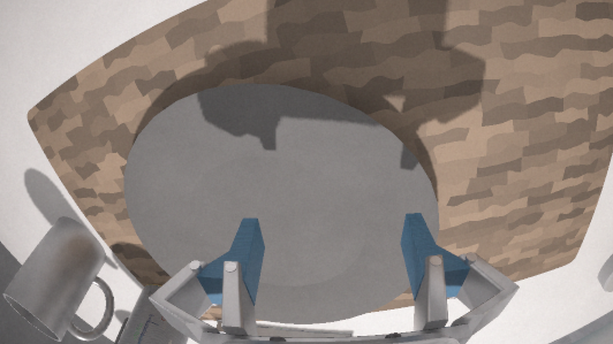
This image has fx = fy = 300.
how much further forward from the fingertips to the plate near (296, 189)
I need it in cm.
4.9 centimeters
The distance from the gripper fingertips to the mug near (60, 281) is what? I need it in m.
0.253 meters
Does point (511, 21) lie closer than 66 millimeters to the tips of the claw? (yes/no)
No
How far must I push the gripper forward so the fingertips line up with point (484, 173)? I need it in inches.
1.9 inches
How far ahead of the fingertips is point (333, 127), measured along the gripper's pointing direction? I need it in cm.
3.9 centimeters
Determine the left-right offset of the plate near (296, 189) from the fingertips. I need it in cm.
Left by 2.1 centimeters
